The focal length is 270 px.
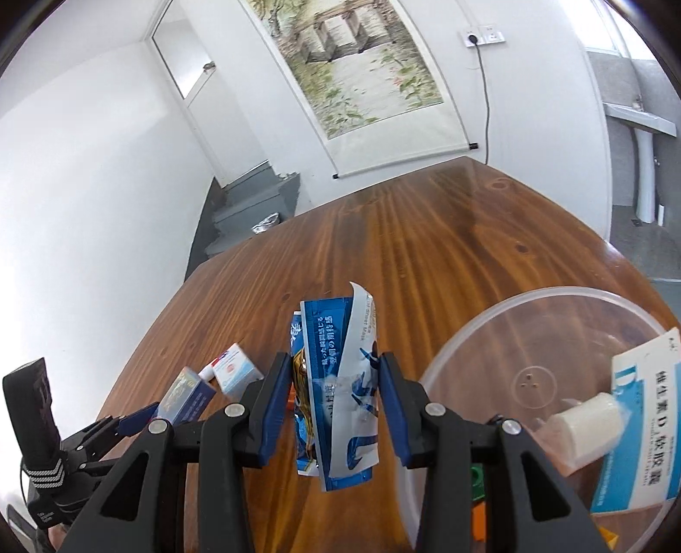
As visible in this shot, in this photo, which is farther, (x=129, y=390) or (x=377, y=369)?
(x=129, y=390)

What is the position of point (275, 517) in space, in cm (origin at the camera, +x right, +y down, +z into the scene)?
(-5.0, 18.8, 14.0)

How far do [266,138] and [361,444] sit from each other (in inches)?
66.77

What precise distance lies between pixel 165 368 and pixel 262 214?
1.34 metres

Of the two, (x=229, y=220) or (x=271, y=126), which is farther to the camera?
(x=229, y=220)

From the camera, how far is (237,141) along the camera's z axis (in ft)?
5.33

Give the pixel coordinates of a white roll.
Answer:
(585, 428)

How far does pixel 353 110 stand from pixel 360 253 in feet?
3.31

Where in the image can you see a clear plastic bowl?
(468, 337)

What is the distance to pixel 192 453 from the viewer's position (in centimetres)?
5.8

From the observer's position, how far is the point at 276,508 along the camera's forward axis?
0.481ft

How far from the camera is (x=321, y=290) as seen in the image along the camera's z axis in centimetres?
37.3

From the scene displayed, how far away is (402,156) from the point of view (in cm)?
113.3

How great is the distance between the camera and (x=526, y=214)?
0.31m

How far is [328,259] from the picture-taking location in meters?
0.45

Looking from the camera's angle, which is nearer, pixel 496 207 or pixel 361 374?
pixel 361 374

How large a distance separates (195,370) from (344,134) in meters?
1.23

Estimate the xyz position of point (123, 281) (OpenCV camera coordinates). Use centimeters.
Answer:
(-135.4, 0.9, 126.2)

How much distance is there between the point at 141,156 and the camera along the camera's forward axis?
4.452 feet
